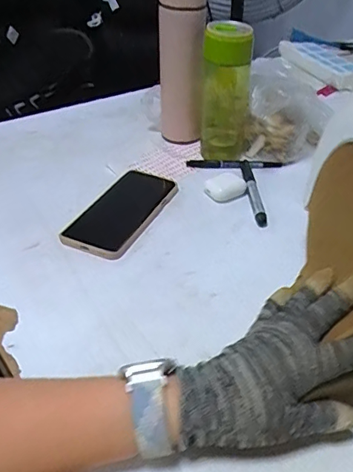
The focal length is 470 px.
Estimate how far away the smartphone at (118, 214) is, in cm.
58.3
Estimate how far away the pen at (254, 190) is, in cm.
63.6
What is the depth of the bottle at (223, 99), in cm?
66.8
